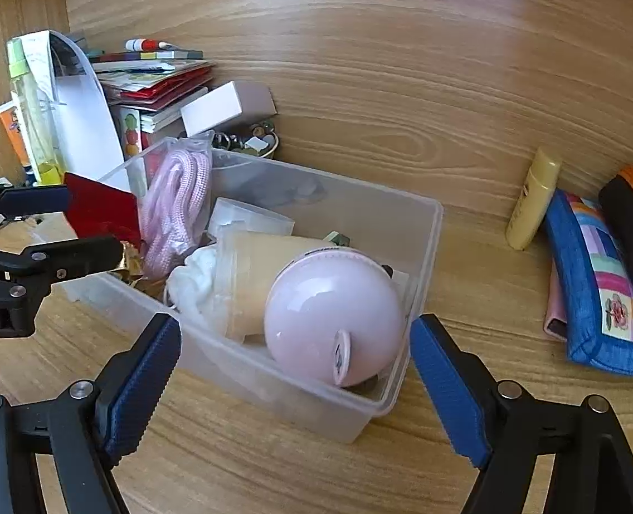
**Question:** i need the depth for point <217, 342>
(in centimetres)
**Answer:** ~14.6 cm

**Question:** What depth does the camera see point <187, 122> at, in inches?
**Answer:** ~12.2 in

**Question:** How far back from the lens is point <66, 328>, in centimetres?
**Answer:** ~22.0 cm

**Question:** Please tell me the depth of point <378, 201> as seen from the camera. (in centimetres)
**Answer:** ~24.9 cm

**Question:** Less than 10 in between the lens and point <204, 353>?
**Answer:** Yes

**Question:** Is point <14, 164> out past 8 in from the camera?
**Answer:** Yes

